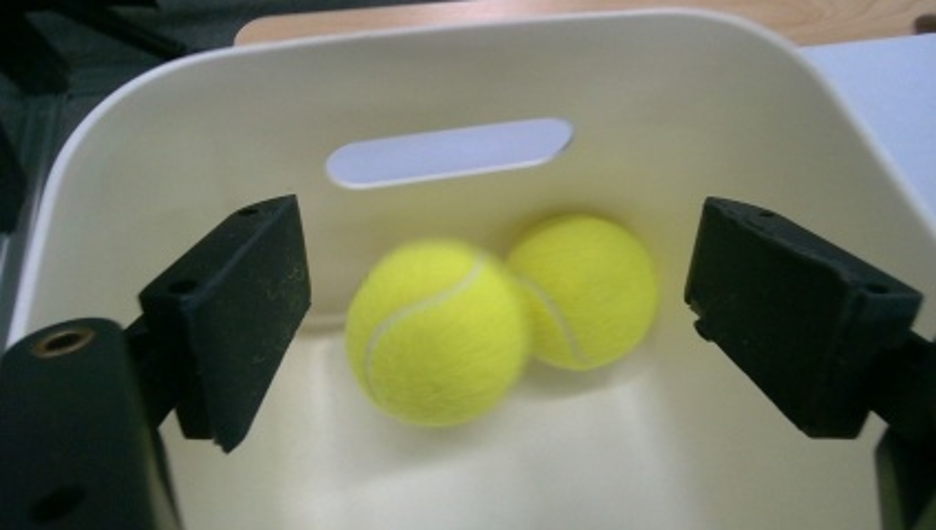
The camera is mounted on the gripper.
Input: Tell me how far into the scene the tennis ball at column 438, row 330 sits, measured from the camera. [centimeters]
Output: 16.7 cm
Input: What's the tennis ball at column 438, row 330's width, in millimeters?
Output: 70 mm
